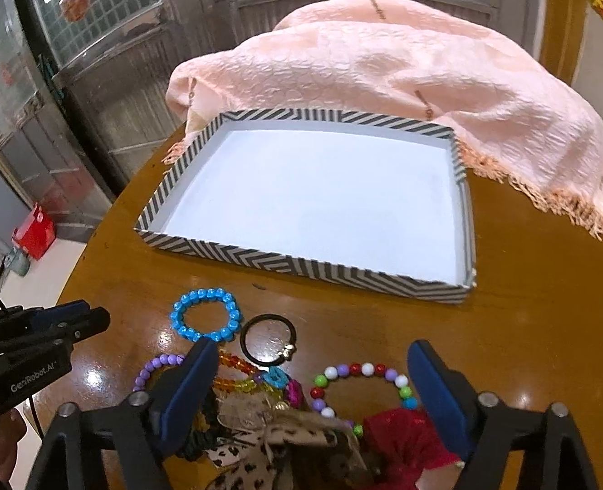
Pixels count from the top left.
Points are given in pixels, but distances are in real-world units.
Tell me the distance between point (x=410, y=450) and point (x=106, y=287). Tell me briefly.
=> Around 0.343 m, point to point.
Estimate depth: point (x=436, y=275). Tell me briefly.
=> Maybe 0.223 m.
Report the depth value at point (x=106, y=287). Answer in a sentence.
=> Point (x=106, y=287) sits about 0.271 m away.
